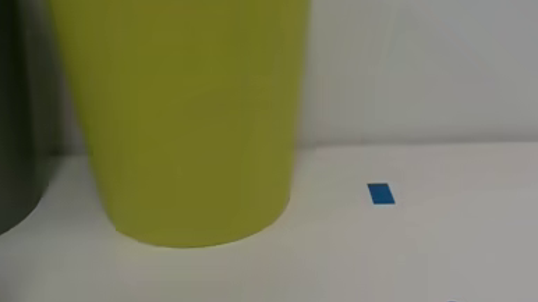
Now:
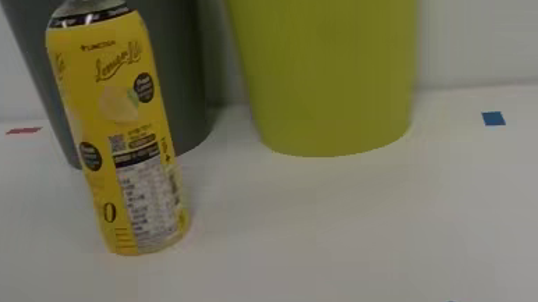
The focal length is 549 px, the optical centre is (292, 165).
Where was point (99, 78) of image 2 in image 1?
out of view
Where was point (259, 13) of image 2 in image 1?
[105, 70]
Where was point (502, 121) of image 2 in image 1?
[390, 198]
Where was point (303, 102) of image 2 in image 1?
[162, 182]
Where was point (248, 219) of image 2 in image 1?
out of view
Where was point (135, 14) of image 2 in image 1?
out of view
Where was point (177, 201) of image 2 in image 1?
out of view
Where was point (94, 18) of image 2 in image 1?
out of view
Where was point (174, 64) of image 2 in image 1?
out of view
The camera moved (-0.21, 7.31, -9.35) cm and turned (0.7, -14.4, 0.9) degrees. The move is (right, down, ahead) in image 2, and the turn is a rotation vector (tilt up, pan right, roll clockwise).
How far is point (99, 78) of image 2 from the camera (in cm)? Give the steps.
In image 1: out of view, so can't triangulate
Estimated depth ≈ 33.1 cm
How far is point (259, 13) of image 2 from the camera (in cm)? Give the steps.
In image 1: (105, 70)
Lens distortion: small
With the camera's turn undone = (105, 70) rotated by (-0.7, 14.4, -0.9) degrees = (249, 83)
Parallax in y = 83 - 13 = 70 px
Pixels from centre = 83 - 165 = -82 px
Depth = (focal length * move down - pixels from centre * move ahead) / parallax = (549 * 7.31 - (-82) * (-9.35)) / 70 = (4013.19 - 766.7) / 70 = 3246.49 / 70 = 46.4 cm
